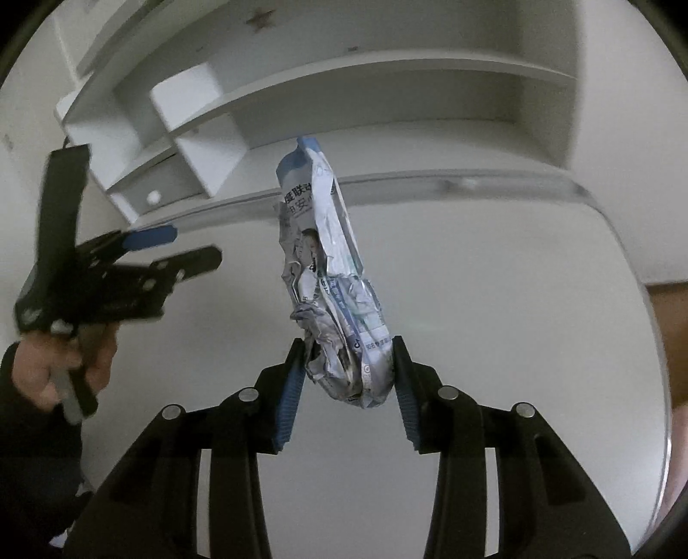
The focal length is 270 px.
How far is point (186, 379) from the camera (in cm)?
16.8
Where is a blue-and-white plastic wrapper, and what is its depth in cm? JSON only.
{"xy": [338, 309], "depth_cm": 10.2}
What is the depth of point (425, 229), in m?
0.203
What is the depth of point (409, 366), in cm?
9.2
